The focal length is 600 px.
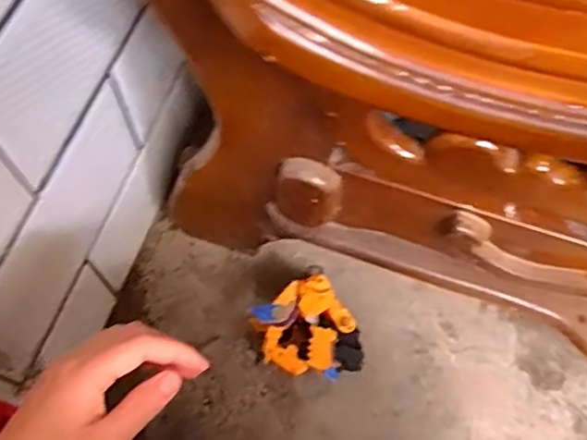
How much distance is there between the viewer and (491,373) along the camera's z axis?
76.1cm

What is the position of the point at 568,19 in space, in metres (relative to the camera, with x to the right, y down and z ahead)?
(0.140, -0.102, 0.305)

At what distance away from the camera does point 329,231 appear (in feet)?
2.06

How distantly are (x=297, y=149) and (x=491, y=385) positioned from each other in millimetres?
430

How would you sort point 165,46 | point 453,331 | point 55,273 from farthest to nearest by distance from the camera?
point 453,331
point 165,46
point 55,273

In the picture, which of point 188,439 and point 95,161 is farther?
point 188,439

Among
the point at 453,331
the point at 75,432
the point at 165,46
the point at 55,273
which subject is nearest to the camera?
the point at 75,432

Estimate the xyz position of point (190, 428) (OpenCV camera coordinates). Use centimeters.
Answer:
(-12.1, 24.6, 71.6)

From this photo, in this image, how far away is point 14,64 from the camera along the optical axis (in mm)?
437

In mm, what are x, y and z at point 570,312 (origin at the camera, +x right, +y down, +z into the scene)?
(285, 95, 617)

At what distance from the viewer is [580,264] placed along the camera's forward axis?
551 mm

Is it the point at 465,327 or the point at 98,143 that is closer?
the point at 98,143

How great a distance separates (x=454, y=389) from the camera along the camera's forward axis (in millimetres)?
751

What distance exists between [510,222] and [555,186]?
10.3 cm

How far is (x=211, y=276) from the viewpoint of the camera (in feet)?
2.64

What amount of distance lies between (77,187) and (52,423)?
0.30m

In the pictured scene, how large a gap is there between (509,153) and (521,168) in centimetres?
1.5

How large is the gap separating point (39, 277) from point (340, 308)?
33.8cm

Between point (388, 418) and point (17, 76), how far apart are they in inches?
21.65

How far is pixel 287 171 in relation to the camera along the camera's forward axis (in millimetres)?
545

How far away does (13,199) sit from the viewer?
491 millimetres

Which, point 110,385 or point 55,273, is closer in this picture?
point 110,385

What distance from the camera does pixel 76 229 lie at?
614 mm
